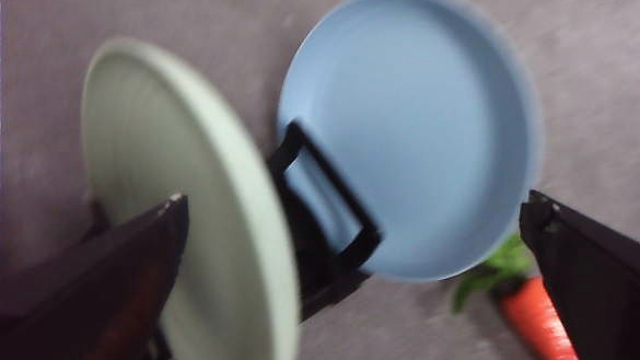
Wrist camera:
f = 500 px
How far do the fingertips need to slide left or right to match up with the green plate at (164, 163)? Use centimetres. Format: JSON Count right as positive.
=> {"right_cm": -9.6}
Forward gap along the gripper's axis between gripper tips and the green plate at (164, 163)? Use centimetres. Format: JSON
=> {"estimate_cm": 10.8}
